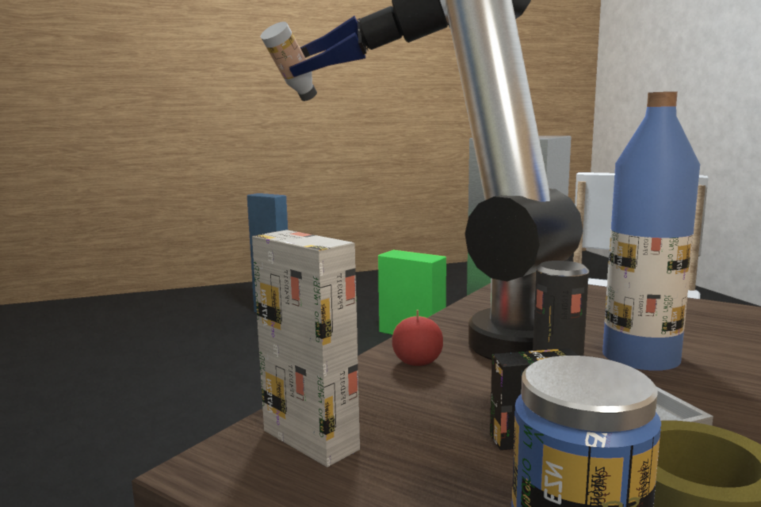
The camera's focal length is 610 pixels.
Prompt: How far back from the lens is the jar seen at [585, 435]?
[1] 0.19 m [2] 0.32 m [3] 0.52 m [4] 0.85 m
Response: [2] 0.32 m

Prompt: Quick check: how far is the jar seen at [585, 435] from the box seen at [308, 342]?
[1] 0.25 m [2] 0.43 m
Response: [1] 0.25 m

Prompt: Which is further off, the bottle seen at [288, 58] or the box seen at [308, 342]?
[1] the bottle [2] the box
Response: [1] the bottle

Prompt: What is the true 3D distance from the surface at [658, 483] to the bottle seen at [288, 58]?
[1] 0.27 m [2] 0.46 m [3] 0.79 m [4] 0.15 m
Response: [3] 0.79 m

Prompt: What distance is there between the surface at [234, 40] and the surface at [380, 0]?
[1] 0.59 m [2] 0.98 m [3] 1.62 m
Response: [2] 0.98 m

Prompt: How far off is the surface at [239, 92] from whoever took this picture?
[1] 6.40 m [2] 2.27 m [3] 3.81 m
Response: [3] 3.81 m

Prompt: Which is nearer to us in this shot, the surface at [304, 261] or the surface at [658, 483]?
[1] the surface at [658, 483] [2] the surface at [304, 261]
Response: [1] the surface at [658, 483]

